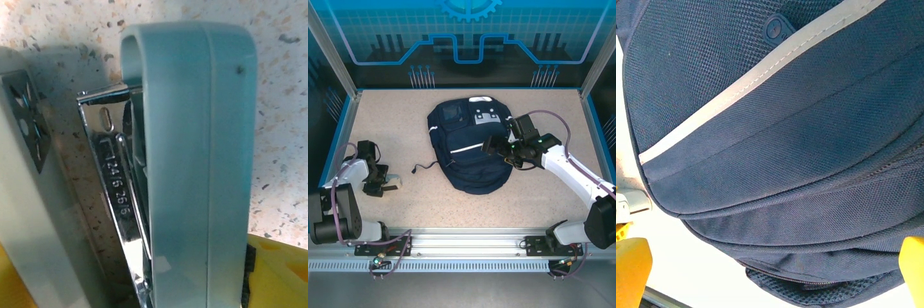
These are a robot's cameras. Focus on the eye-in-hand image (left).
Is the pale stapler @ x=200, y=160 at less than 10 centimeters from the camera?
Yes
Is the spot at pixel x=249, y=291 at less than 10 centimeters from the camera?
Yes
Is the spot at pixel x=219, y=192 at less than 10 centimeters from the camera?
Yes
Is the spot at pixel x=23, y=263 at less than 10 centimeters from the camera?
Yes
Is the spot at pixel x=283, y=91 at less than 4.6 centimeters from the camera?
No
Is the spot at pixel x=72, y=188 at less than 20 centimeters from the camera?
Yes
